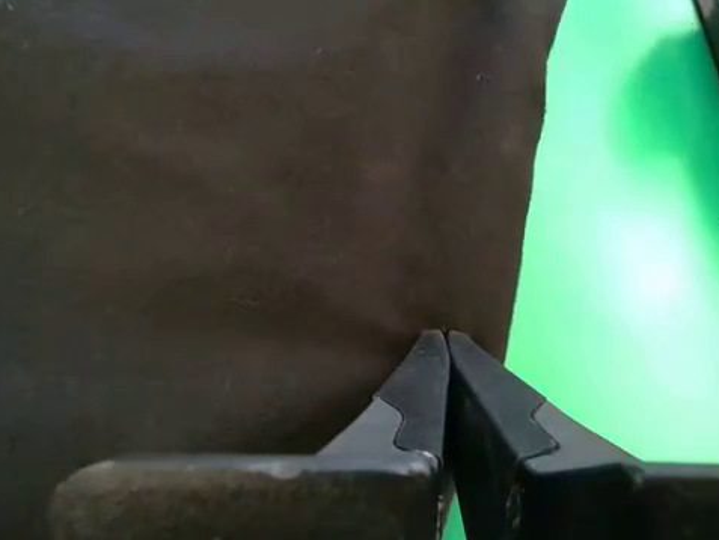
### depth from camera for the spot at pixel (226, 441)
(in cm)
10.0 cm

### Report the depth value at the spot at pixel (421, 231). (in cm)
11.7 cm

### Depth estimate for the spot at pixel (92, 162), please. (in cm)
11.0 cm

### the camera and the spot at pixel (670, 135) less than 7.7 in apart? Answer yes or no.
yes

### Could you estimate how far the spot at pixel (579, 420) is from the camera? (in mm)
114 mm

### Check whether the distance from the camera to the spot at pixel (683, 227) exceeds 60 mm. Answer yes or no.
yes

